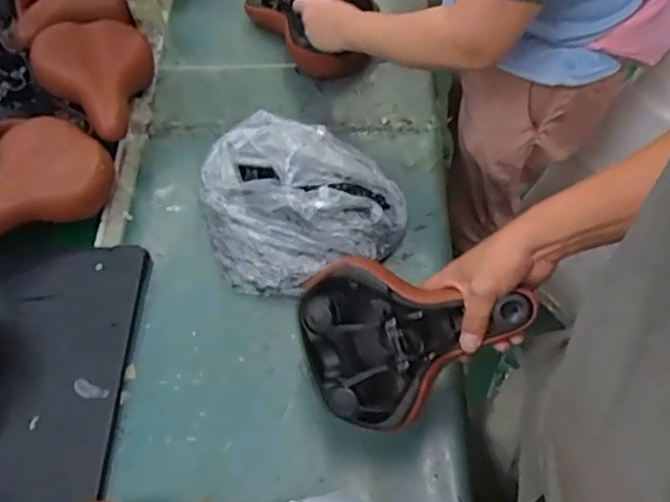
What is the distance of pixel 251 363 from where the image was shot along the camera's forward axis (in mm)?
810

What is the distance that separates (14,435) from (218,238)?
362 mm

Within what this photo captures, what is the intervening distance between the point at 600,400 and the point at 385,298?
305mm

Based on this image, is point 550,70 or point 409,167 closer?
point 550,70

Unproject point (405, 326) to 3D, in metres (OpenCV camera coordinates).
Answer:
(0.068, 0.073, 0.579)

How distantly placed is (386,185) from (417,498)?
1.407ft

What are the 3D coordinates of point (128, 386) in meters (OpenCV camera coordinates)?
(-0.276, 0.181, 0.801)

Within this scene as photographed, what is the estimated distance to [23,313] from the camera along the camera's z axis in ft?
2.78

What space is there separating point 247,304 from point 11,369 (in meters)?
0.32

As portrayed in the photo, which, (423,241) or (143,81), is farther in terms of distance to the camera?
(143,81)

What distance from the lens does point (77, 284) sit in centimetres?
86.0

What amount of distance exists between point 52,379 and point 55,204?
253 millimetres

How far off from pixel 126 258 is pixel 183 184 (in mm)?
156

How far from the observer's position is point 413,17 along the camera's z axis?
798 millimetres

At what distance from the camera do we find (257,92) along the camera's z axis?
1046 millimetres

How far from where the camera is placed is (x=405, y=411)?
2.008 ft

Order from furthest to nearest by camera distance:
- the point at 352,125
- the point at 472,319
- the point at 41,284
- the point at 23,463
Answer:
1. the point at 352,125
2. the point at 41,284
3. the point at 23,463
4. the point at 472,319

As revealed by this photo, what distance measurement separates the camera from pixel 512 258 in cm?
56.7

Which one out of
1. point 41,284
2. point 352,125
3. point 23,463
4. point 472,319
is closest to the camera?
point 472,319

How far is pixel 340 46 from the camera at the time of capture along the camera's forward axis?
896 mm

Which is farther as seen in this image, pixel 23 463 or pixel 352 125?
pixel 352 125

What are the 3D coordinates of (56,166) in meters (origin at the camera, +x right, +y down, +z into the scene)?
(-0.416, -0.126, 0.897)

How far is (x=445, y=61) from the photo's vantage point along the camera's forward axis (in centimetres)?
79.1
